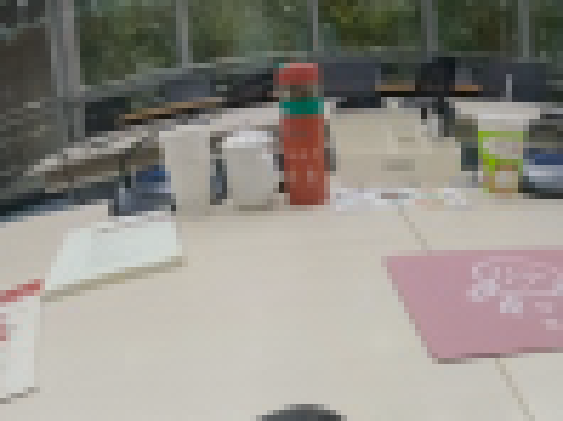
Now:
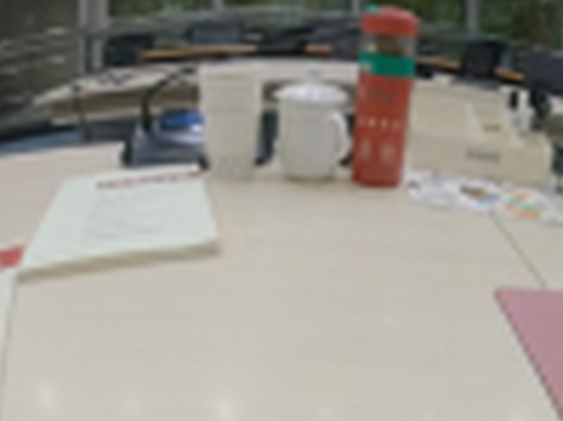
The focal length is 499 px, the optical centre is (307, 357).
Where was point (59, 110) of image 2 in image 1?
[51, 179]
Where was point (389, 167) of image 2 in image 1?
[315, 187]
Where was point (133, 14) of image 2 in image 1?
[108, 77]
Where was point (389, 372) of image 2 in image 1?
[292, 315]
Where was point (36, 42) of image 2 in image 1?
[18, 116]
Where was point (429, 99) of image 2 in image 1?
[352, 126]
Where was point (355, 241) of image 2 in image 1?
[284, 244]
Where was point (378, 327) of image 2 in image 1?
[289, 292]
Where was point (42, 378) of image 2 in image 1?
[67, 348]
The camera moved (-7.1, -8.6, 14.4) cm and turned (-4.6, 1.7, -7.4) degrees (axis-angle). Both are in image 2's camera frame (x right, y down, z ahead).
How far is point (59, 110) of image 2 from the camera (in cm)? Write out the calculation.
Same point in image 1: (51, 179)
Lens distortion: too large to triangulate
Estimated depth ~ 157.0 cm
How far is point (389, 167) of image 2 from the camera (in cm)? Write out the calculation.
Same point in image 1: (315, 187)
Lens distortion: too large to triangulate
Estimated depth ~ 56.2 cm
